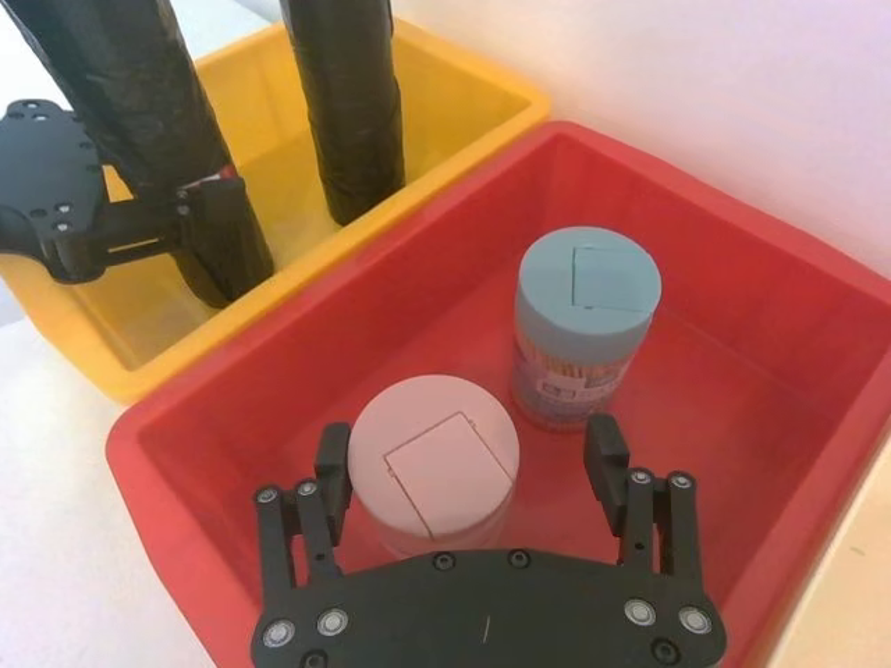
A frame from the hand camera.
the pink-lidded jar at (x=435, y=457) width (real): 5.0 cm
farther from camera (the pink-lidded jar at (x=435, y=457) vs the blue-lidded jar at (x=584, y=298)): The blue-lidded jar
